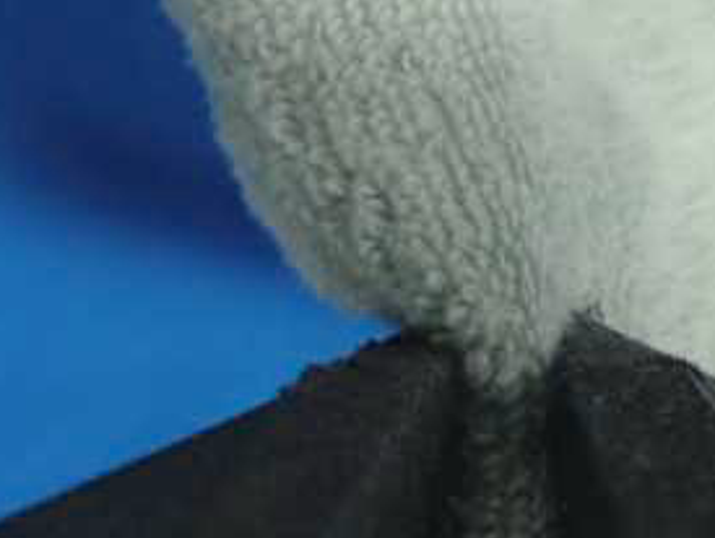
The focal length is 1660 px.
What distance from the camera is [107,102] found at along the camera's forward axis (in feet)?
1.013

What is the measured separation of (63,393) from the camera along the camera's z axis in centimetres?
32.3

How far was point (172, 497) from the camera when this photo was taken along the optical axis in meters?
0.106

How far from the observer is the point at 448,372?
5.71 inches

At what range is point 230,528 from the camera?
0.102 metres

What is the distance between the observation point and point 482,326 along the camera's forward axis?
0.148 meters

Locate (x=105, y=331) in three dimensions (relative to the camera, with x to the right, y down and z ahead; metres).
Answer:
(-0.048, 0.012, 0.319)

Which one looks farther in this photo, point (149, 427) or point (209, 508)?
point (149, 427)

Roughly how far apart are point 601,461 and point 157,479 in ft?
0.102

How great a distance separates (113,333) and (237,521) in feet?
0.722

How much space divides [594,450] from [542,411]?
0.030 metres

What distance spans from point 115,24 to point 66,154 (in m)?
0.026

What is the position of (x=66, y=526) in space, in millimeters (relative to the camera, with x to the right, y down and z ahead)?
(-17, 16, 101)

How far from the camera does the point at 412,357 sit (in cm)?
14.7

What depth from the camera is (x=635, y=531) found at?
0.101 meters

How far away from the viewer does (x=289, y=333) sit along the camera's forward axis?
1.047 ft

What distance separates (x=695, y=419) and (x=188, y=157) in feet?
0.657

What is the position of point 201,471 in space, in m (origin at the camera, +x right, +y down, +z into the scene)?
(-0.010, 0.014, 0.111)

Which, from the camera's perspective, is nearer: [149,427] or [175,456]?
[175,456]

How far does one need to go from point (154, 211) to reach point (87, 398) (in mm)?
40
